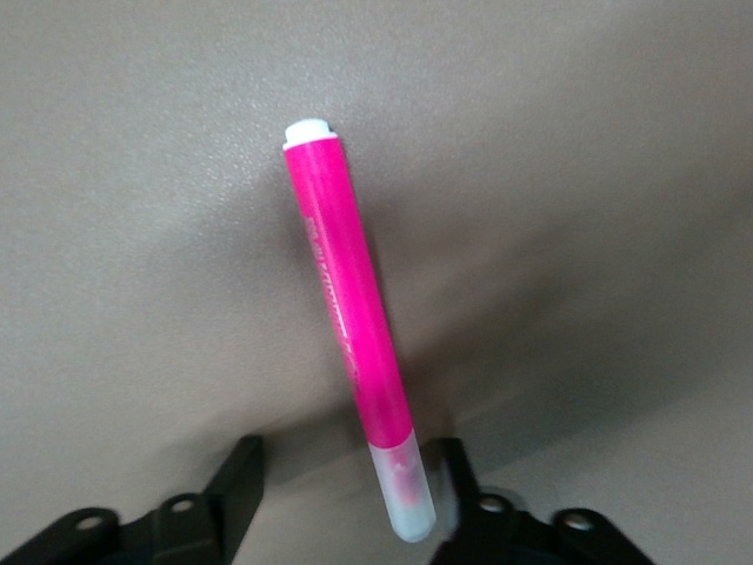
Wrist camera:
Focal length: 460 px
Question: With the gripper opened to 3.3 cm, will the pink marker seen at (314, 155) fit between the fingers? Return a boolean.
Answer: True

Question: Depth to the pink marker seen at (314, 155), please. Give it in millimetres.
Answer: The camera is 115 mm from the pink marker seen at (314, 155).

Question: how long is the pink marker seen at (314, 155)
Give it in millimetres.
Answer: I'd guess 132 mm.

